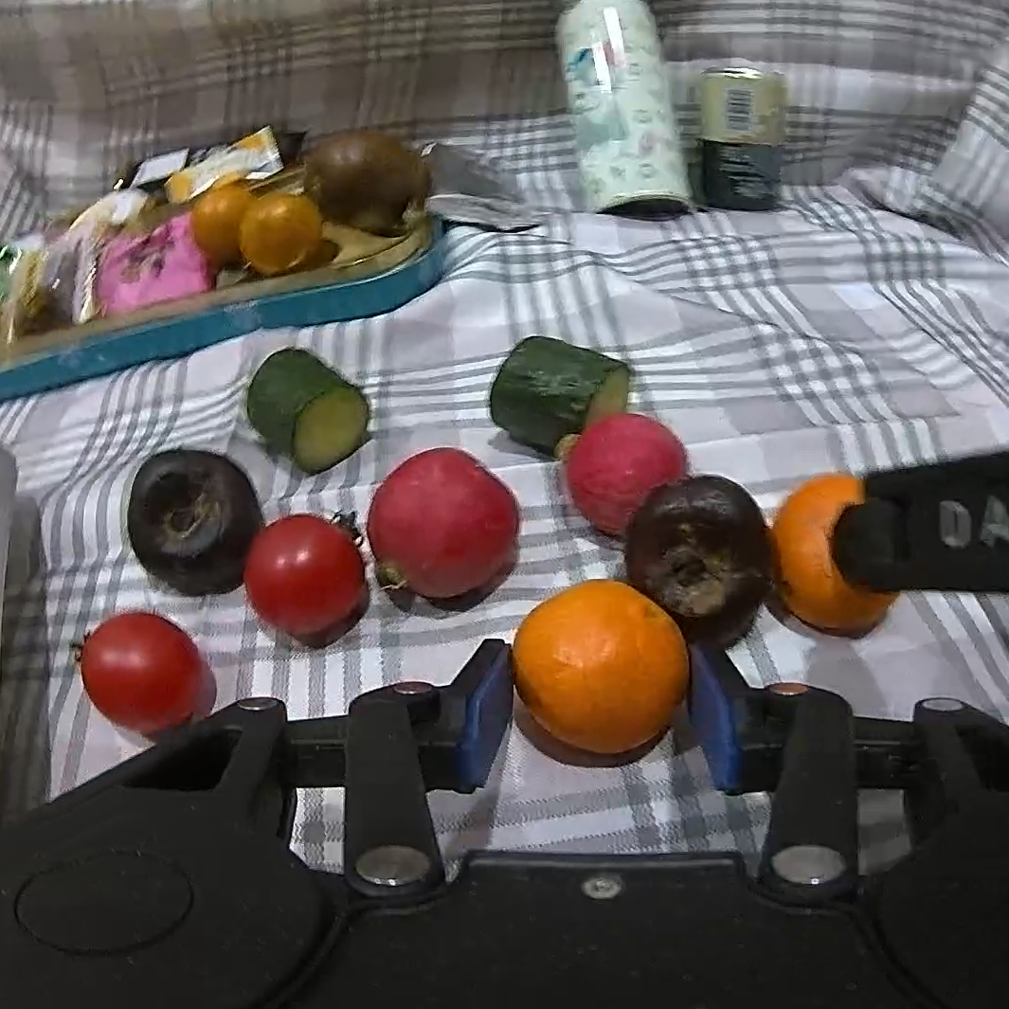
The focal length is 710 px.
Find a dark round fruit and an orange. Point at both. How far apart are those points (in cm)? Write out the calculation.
Dark round fruit: at (699, 538), depth ≈ 17.7 cm
Orange: at (599, 658), depth ≈ 13.3 cm
Gap across the image ≈ 3.2 cm
Depth gap = 17.7 - 13.3 = 4.4 cm
Total distance = √(gap across the image² + depth gap²) = √(3.2² + 4.4²) = 5.4 cm
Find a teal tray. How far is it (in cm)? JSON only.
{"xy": [99, 354], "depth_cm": 26.8}
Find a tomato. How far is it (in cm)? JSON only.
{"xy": [141, 667], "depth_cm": 14.4}
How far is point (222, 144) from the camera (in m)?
0.403
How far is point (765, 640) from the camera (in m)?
0.186
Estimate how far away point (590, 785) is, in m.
0.154
